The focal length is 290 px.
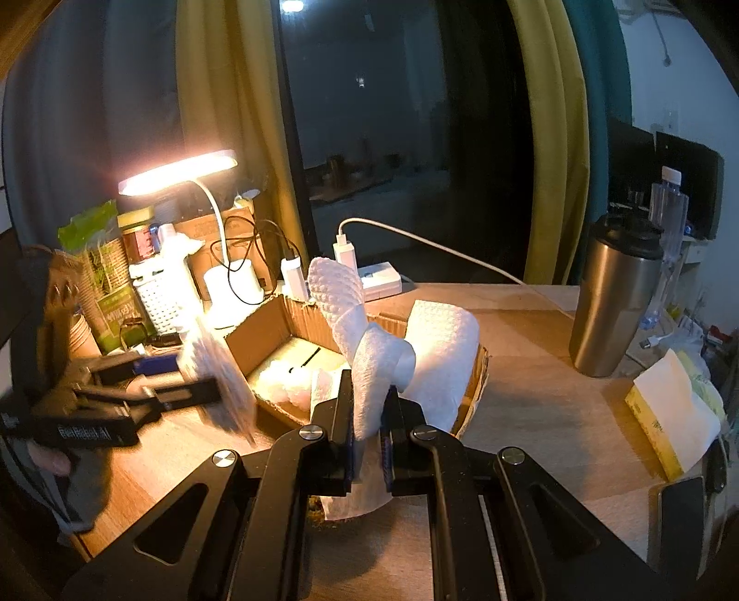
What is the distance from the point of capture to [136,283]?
35.4 centimetres

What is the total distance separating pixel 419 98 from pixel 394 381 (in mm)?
813

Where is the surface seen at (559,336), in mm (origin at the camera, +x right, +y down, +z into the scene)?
(251, 43, 305)

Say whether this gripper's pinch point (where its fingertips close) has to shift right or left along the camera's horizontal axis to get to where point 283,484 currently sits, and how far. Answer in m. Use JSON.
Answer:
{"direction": "left", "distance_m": 0.020}

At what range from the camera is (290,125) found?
60.4 cm

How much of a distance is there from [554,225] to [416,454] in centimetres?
84.9

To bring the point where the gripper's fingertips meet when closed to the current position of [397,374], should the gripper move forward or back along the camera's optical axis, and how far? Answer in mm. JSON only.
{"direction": "back", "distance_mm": 20}

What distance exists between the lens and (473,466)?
6.7 centimetres

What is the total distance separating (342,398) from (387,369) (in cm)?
2.0

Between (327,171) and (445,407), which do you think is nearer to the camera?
(445,407)

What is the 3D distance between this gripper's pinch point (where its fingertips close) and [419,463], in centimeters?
6.2

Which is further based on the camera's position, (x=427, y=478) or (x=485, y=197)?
(x=485, y=197)

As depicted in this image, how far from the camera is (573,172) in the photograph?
1.974ft

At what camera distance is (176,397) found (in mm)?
126

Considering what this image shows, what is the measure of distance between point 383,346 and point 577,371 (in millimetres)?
284

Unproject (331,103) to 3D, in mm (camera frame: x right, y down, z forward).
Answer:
(-89, -527, 619)

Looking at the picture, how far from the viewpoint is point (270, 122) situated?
42.9 centimetres

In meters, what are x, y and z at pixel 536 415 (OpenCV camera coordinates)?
(0.166, 0.109, 0.224)

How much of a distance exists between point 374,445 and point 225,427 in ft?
0.409

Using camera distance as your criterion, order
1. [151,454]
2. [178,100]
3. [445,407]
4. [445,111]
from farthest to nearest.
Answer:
[445,111] → [178,100] → [151,454] → [445,407]

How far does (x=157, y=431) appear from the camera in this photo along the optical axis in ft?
0.835

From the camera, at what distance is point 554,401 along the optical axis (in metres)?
0.231

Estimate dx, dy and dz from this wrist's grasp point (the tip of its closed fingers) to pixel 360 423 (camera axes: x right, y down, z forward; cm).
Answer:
(-0.2, 0.2, -4.5)

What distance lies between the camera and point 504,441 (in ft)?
0.695

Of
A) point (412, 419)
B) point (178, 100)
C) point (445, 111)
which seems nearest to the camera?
point (412, 419)

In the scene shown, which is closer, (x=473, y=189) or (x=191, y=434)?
(x=191, y=434)

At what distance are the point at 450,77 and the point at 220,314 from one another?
0.845m
